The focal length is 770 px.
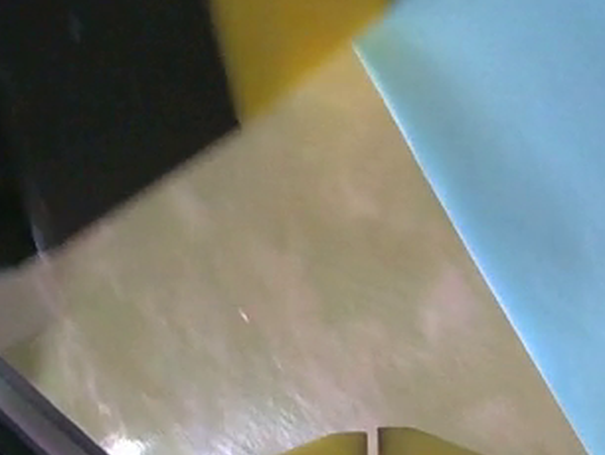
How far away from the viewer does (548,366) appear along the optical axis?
13.0cm

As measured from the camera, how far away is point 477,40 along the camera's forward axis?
121 mm

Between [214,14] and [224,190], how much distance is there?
0.08 m

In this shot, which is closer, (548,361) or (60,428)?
(548,361)

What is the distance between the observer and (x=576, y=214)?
11.7 centimetres

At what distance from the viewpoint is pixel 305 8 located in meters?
0.12

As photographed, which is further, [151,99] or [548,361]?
[548,361]

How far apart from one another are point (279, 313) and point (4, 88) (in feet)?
0.30

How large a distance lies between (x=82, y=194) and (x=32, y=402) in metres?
0.25

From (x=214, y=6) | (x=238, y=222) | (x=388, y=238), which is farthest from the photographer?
(x=238, y=222)

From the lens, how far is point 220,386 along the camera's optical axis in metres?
0.21

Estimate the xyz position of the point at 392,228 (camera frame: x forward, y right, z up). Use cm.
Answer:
(14.7, 1.7, 0.0)

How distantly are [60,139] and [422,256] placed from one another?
0.07 metres

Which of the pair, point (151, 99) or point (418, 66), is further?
point (418, 66)

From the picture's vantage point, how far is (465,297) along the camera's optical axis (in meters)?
0.14

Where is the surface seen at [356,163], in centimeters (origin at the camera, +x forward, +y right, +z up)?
(14.9, 1.1, 1.3)

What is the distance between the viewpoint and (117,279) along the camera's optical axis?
9.40 inches

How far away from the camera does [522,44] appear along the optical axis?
115 millimetres

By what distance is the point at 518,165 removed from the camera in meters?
0.12

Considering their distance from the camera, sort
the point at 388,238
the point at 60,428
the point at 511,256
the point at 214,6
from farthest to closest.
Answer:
the point at 60,428 → the point at 388,238 → the point at 511,256 → the point at 214,6

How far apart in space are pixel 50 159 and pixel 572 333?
85mm

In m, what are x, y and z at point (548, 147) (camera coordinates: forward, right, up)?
(0.117, 0.038, 0.012)

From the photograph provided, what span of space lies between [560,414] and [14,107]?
99 mm
